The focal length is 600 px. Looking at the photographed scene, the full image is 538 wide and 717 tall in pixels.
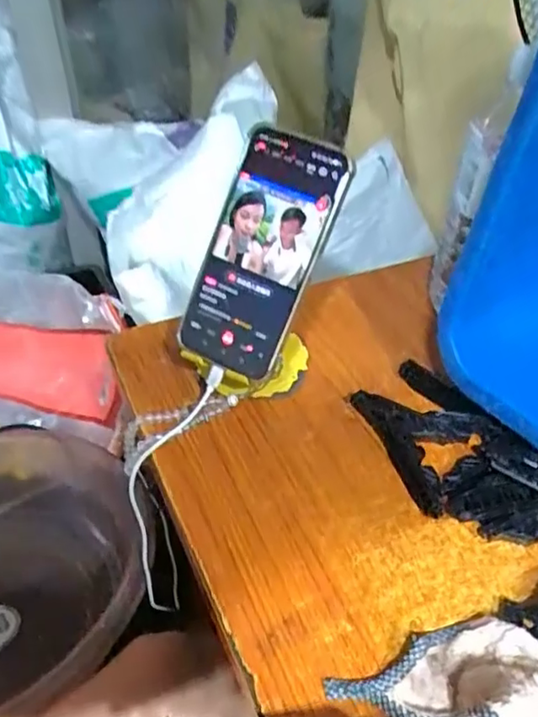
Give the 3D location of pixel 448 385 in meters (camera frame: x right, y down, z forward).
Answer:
(0.145, 0.022, 0.487)

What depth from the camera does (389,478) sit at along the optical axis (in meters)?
0.418

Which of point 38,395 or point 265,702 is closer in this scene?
point 265,702

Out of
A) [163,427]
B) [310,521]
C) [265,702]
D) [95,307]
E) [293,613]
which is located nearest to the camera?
[265,702]

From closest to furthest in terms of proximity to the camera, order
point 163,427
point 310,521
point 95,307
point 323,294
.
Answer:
point 310,521
point 163,427
point 323,294
point 95,307

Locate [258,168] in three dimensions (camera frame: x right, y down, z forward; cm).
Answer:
(-0.7, -13.2, 44.4)

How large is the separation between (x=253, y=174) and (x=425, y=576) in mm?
297

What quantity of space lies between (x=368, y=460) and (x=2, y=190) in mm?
920

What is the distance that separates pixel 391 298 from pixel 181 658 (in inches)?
14.51

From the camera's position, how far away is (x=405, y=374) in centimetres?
49.1

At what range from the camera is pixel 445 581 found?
1.184 ft

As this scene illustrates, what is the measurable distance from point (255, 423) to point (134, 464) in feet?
0.310

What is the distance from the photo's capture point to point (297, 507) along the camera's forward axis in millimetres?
396

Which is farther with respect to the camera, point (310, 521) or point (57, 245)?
point (57, 245)

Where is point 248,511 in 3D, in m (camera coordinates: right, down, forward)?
(-0.013, 0.100, 0.386)

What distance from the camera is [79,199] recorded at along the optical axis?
1066 millimetres

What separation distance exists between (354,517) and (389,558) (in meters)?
0.035

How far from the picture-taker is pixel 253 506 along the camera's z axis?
0.390 m

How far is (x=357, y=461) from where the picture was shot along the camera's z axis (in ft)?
1.411

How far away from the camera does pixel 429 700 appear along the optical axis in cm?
29.6

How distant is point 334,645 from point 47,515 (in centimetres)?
47.4

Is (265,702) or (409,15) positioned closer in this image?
(265,702)

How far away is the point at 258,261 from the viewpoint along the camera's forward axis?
0.444m
